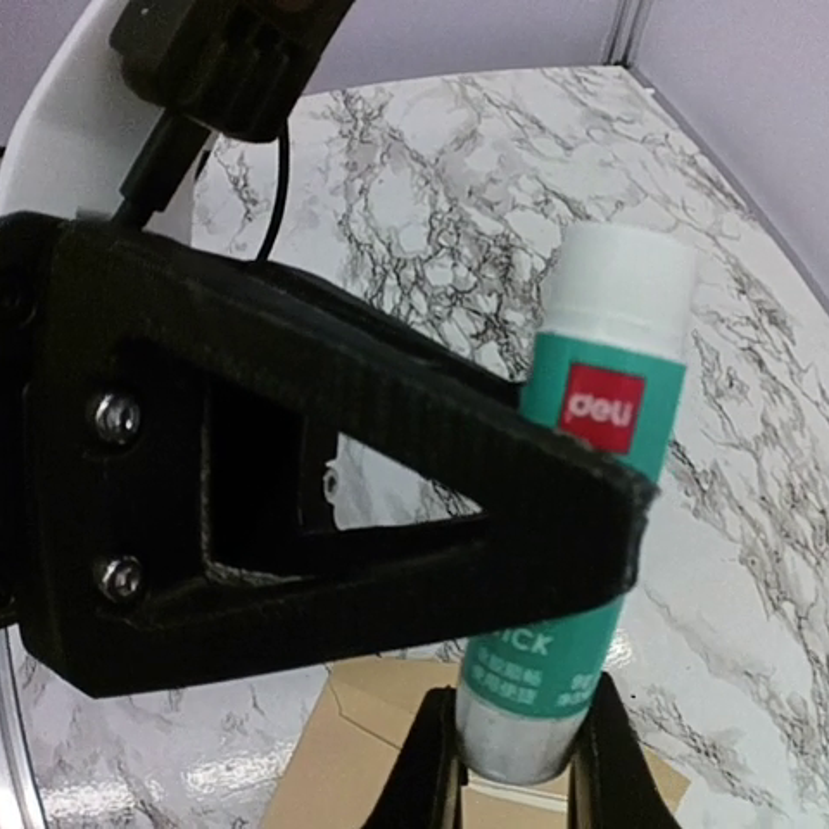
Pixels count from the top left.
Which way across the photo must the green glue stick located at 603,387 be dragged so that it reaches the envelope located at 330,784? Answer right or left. left
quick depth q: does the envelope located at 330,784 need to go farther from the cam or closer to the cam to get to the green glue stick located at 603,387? closer
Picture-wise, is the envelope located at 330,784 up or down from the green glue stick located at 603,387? down
